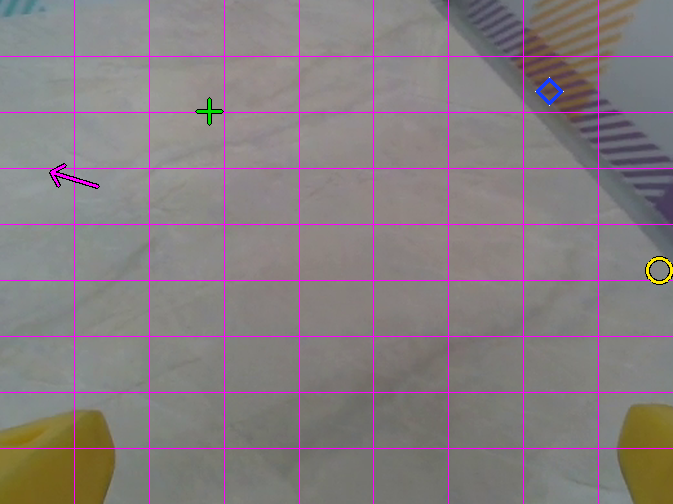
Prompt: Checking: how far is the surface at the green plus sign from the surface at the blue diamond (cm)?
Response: Around 26.9 cm

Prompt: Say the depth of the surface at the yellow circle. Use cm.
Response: Around 24.4 cm

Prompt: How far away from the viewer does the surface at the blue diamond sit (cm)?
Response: Around 40.0 cm

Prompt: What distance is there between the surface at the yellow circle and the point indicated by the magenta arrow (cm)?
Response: Around 32.1 cm

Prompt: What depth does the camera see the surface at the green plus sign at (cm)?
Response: Around 31.1 cm

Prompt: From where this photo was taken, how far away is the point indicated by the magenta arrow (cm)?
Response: Around 27.9 cm

